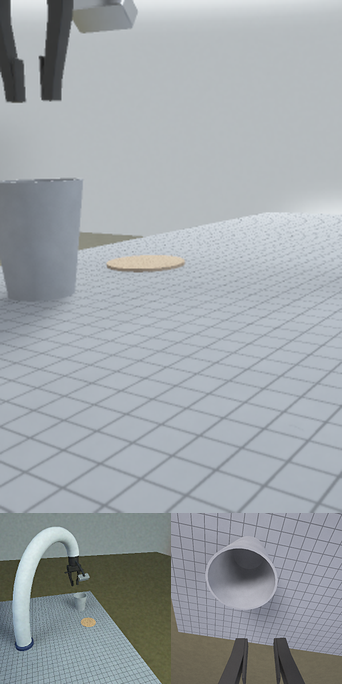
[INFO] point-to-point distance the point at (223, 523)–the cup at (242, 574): 0.092 metres
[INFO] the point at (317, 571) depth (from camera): 0.282 metres
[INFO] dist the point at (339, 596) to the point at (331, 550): 0.113 metres
